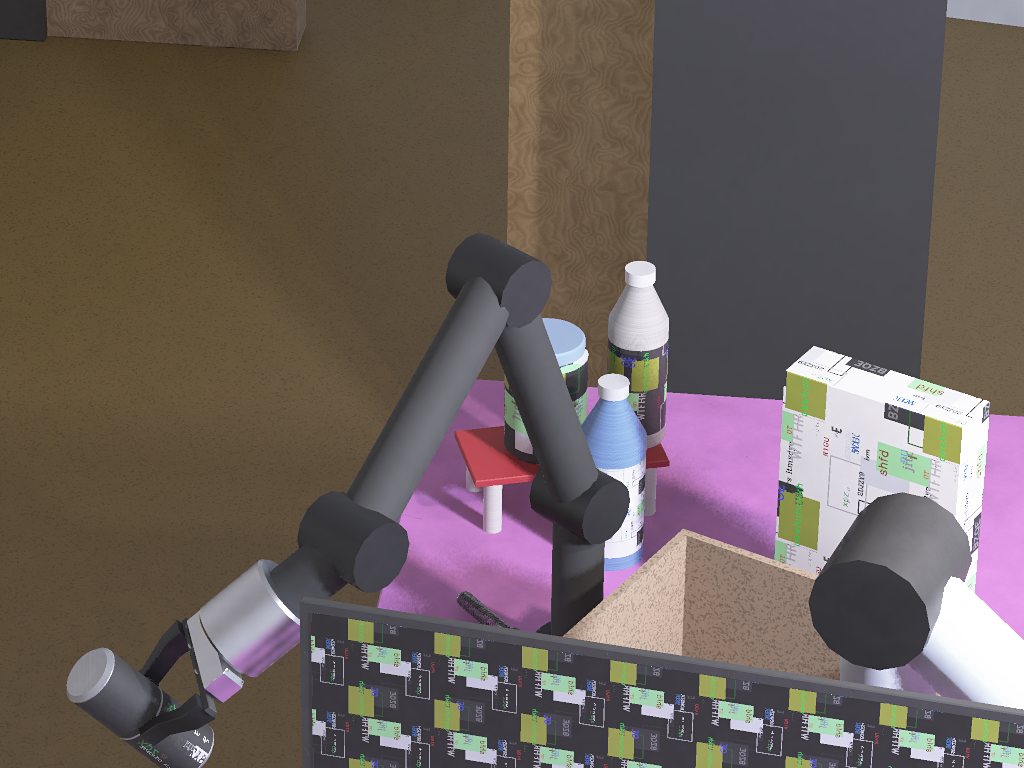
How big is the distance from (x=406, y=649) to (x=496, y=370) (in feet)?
9.036

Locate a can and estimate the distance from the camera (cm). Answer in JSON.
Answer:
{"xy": [133, 708], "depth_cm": 341.7}

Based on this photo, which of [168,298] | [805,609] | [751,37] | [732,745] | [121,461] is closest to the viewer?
[732,745]

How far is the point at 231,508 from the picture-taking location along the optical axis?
557.3 centimetres

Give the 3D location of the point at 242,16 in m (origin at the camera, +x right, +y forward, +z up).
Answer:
(-0.441, 6.750, 0.602)

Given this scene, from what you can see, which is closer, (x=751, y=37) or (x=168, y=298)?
(x=751, y=37)

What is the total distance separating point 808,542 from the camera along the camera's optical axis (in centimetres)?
382.6

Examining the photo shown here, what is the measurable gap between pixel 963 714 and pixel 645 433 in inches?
38.29

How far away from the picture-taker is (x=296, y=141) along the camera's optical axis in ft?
21.331

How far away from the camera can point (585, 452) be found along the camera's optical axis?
3724 millimetres

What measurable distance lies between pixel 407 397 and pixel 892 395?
1.630 ft

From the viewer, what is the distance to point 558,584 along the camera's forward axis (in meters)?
3.812

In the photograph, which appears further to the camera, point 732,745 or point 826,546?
point 826,546

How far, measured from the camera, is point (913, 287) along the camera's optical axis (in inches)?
190.88

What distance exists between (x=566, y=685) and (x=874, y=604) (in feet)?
0.862

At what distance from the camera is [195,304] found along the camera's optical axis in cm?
605.1

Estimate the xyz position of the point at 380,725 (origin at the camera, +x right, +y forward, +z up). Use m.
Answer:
(-0.102, 3.196, -0.265)

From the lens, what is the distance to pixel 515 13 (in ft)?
16.776
